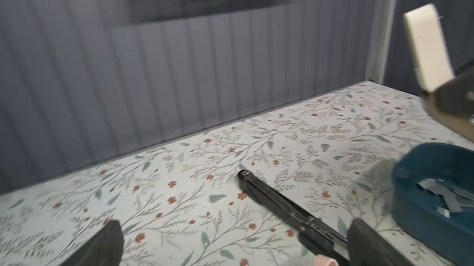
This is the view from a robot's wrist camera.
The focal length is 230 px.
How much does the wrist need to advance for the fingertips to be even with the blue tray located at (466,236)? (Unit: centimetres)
Approx. 9.4 cm.
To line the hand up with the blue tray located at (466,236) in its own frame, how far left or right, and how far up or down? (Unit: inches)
Shift 10.0 in to the right and 5.6 in down.
